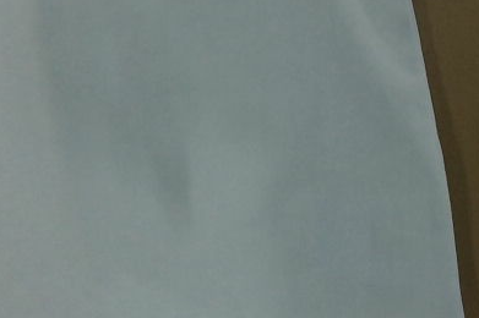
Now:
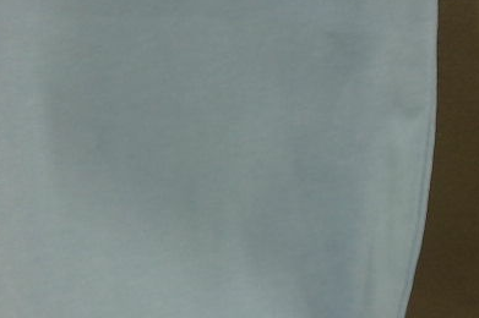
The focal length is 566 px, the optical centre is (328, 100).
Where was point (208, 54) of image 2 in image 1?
[271, 317]
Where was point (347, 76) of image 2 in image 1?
out of view
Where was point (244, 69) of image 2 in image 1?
out of view
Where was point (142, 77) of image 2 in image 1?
out of view
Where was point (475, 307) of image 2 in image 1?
out of view
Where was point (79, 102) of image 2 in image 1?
out of view
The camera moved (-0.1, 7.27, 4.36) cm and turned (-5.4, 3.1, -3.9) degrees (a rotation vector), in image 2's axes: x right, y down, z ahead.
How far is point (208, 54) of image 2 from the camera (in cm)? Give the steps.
In image 1: (271, 317)
Lens distortion: small
With the camera's turn undone = (271, 317) rotated by (5.4, -3.1, 3.9) degrees = (230, 254)
Disparity in y = 254 - 54 = 200 px
Pixels from centre = 254 - 100 = 154 px
Depth = (focal length × move down - pixels from centre × move ahead) / disparity = (566 × 7.27 - 154 × 4.36) / 200 = (4114.82 - 671.44) / 200 = 3443.38 / 200 = 17.2 cm
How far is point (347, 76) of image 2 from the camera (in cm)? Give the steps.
In image 1: out of view, so can't triangulate
Depth by eye ≈ 16.9 cm
